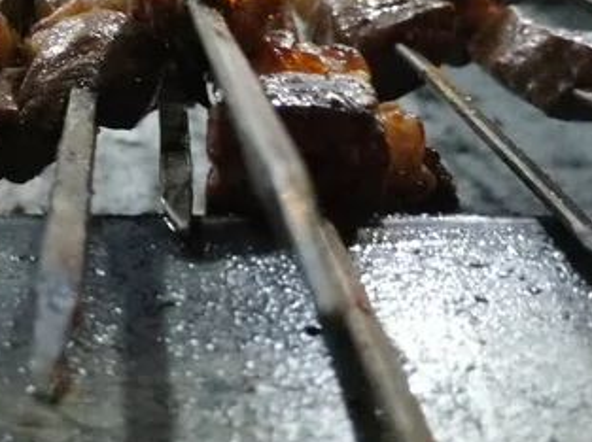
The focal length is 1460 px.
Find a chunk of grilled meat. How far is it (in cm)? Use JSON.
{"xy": [396, 123], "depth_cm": 27.0}
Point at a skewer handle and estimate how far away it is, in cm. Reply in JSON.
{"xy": [539, 184], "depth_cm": 25.1}
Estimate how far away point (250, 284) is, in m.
0.234
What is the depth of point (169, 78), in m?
0.293
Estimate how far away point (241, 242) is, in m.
0.243
